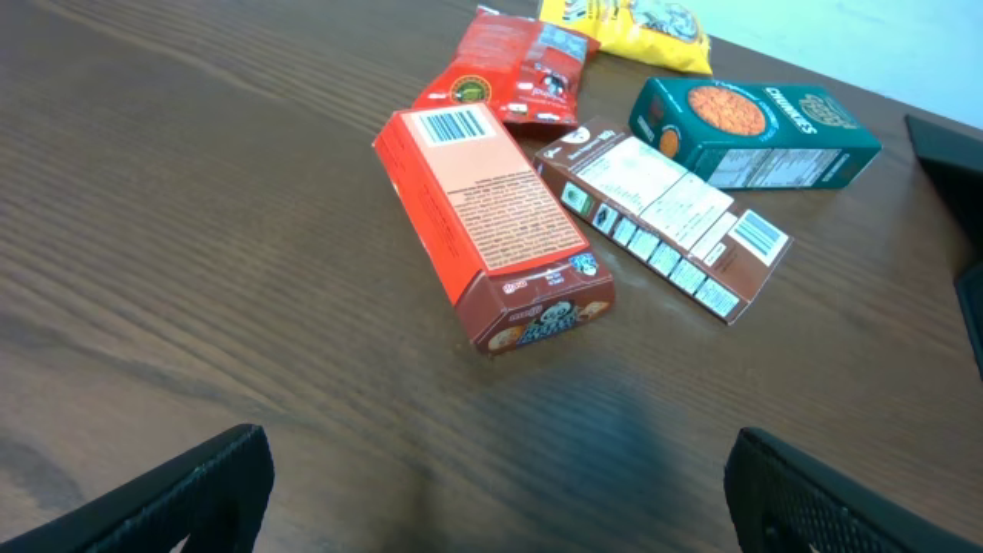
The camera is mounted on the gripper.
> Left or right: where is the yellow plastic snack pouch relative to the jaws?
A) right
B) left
A) right
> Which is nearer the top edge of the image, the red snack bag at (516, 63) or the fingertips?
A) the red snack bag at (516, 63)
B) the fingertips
A) the red snack bag at (516, 63)
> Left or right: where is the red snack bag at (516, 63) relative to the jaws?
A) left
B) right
B) right
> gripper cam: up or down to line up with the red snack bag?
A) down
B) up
B) up
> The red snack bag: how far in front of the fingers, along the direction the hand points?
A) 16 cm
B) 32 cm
B) 32 cm
